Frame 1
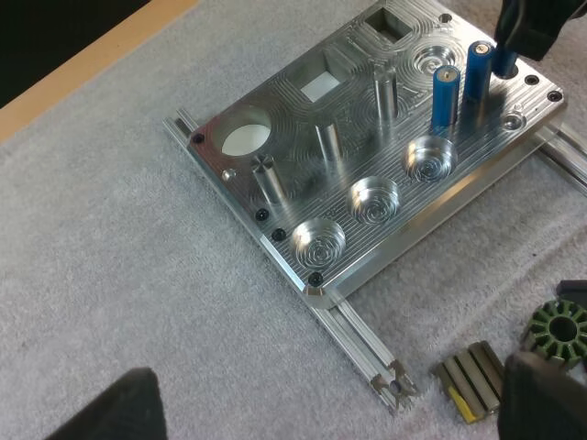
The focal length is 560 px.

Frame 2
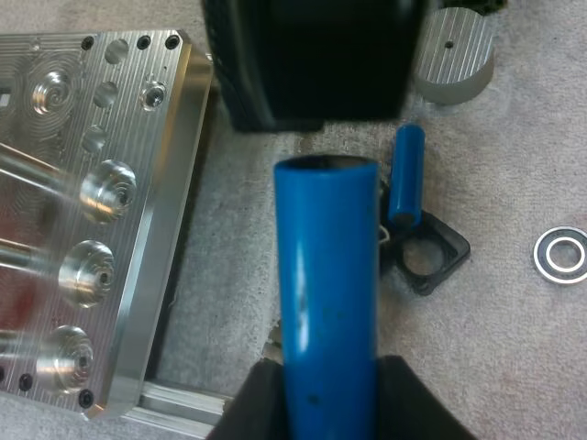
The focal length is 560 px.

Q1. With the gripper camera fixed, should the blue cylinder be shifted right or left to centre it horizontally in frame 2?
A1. left

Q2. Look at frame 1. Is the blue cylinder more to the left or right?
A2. right

